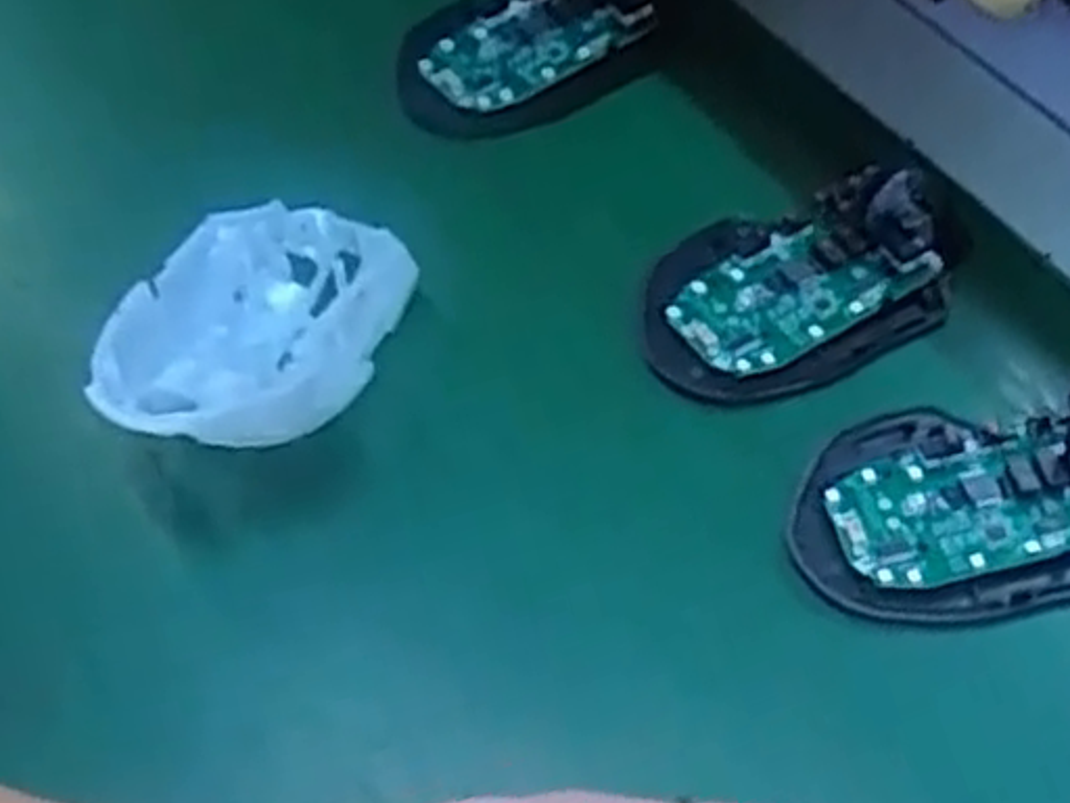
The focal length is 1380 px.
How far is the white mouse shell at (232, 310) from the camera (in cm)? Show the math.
Edges: (104, 324), (398, 324)
Real span ≈ 9.2 cm
Span in the image = 398 − 104 = 294 px
Depth = focal length × real span ÷ span in the image = 1380 × 9.2 ÷ 294 = 43.2 cm
